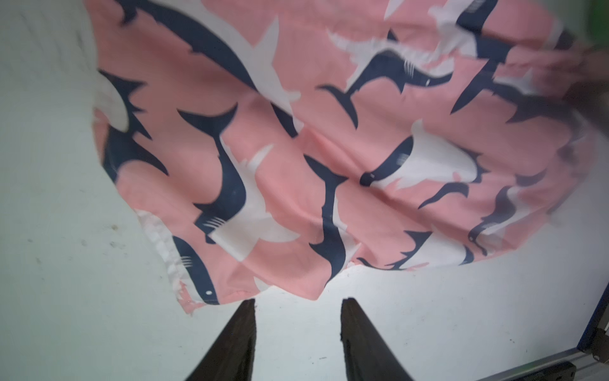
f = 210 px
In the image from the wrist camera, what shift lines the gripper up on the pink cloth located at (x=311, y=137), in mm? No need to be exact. Correction is 10 millimeters to the right and 37 millimeters up.
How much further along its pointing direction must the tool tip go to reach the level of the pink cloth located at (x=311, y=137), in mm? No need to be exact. 139 millimeters forward.
